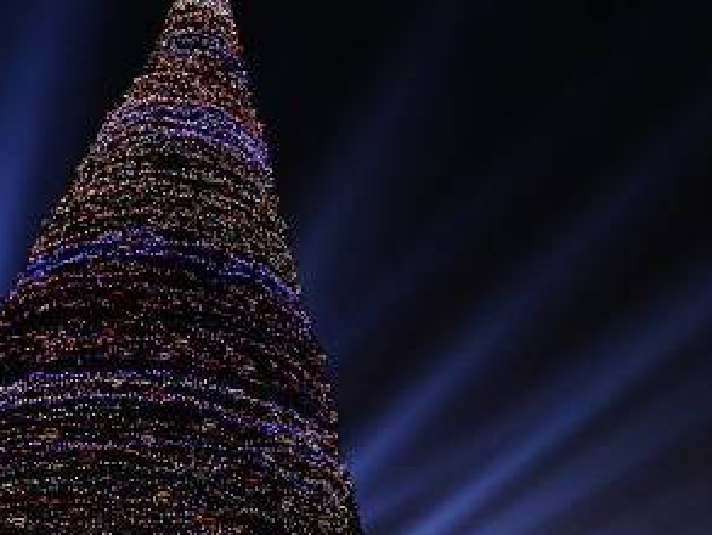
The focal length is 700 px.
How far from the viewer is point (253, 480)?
7358mm

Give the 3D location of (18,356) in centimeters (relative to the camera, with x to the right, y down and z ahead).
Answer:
(-371, 104, 795)

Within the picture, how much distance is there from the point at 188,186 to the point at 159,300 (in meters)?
1.95

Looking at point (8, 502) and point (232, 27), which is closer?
point (8, 502)

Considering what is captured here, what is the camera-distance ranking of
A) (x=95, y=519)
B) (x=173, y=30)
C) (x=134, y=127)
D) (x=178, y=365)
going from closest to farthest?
1. (x=95, y=519)
2. (x=178, y=365)
3. (x=134, y=127)
4. (x=173, y=30)

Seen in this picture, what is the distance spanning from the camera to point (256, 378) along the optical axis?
26.7 ft

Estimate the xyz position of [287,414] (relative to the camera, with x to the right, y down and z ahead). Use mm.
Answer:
(-794, 1766, 8106)

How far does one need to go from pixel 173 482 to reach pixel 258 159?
5.44m

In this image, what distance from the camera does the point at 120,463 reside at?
23.2ft

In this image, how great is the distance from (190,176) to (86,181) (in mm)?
1360

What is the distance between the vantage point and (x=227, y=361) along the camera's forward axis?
8.07 metres

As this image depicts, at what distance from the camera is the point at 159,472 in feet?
23.2

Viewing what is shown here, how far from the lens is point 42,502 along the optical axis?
6.71 metres

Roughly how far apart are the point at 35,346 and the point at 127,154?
10.4 ft

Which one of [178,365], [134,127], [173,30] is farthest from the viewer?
[173,30]

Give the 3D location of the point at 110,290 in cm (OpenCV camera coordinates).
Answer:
(-283, 33, 839)

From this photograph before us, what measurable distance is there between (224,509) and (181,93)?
21.4ft

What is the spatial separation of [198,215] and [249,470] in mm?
3533

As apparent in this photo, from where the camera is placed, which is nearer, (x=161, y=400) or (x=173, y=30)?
(x=161, y=400)

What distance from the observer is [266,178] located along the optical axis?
10825mm

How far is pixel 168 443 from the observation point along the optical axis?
7265mm

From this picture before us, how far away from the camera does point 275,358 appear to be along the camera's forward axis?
8.45 metres
